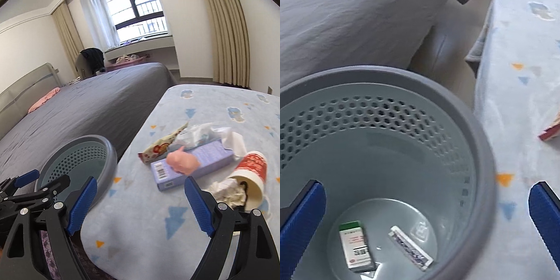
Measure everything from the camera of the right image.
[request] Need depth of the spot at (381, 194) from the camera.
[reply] 18.0 inches
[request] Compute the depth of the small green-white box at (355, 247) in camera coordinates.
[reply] 15.5 inches
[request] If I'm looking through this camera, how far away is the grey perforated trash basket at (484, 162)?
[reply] 8.3 inches
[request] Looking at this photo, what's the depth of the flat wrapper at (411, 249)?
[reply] 15.9 inches
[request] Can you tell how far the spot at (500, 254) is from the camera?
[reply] 7.3 inches
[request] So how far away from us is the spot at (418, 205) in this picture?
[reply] 17.6 inches
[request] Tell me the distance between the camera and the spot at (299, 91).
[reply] 11.3 inches
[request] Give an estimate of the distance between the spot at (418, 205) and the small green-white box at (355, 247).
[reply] 5.0 inches
